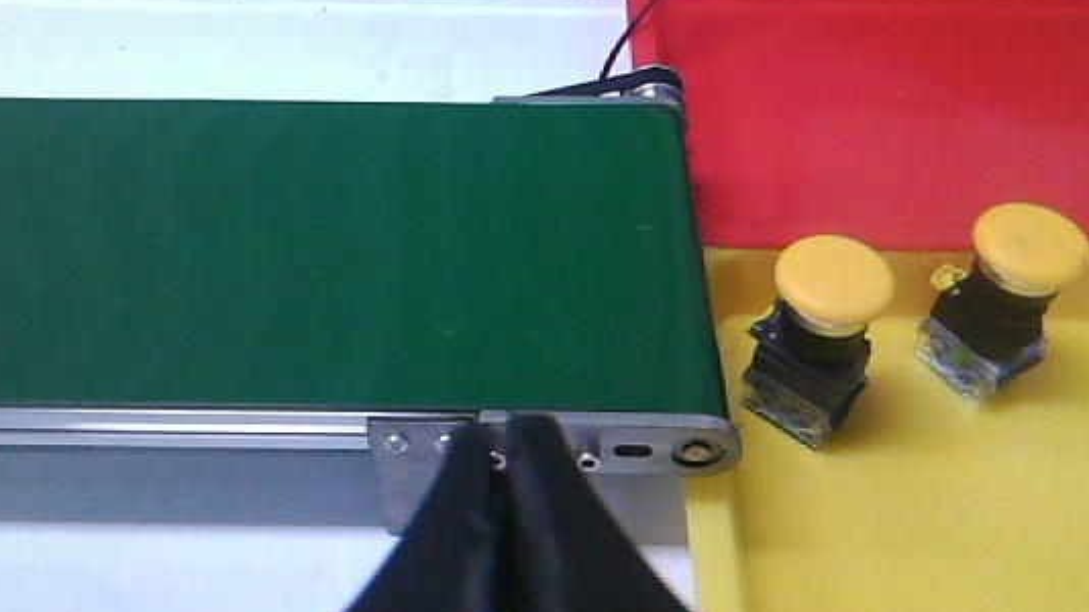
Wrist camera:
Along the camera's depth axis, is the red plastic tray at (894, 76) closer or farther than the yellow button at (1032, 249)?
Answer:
farther
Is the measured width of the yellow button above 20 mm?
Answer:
Yes.
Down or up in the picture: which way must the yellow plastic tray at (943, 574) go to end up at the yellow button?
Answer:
up
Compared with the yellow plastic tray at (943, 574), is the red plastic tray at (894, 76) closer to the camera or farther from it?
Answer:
farther
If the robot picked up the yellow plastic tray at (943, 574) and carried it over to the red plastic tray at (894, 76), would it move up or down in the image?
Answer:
up
